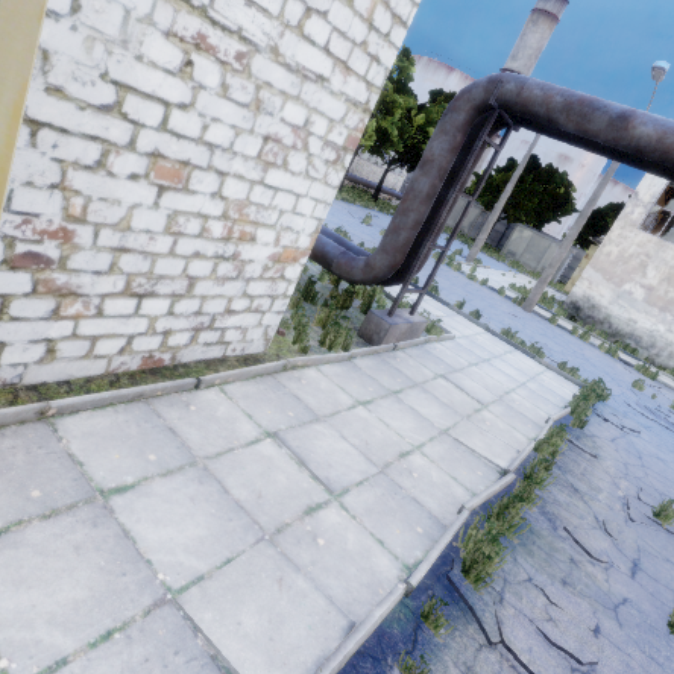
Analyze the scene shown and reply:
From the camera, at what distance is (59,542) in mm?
3422

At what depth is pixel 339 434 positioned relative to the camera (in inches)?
243

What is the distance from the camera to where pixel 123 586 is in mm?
3359

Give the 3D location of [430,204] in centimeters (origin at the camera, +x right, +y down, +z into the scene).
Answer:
(174, -251, 901)

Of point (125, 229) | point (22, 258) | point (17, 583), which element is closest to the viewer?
point (17, 583)

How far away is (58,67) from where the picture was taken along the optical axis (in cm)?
330

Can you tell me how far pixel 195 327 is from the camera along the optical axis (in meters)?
5.86

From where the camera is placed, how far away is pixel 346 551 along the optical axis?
4537 millimetres

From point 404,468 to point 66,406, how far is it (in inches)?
153

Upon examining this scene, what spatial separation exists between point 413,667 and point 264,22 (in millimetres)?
5437

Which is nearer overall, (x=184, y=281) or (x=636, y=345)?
(x=184, y=281)

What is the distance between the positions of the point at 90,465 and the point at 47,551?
87 cm

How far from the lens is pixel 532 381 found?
12.2m

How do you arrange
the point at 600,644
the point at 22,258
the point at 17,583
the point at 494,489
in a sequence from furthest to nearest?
the point at 494,489 → the point at 600,644 → the point at 22,258 → the point at 17,583

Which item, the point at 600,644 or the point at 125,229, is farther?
the point at 600,644

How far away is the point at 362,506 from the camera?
5187 millimetres

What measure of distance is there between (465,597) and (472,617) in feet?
0.54

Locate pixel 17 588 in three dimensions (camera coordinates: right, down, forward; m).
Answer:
(-1.98, 1.54, 3.06)

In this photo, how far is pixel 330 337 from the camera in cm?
841

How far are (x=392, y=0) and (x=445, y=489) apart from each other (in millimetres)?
5790

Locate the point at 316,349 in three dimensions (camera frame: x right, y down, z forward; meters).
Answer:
(-0.35, 0.20, 8.24)

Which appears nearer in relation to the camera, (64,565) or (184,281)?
(64,565)

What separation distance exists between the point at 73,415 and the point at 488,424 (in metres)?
6.56
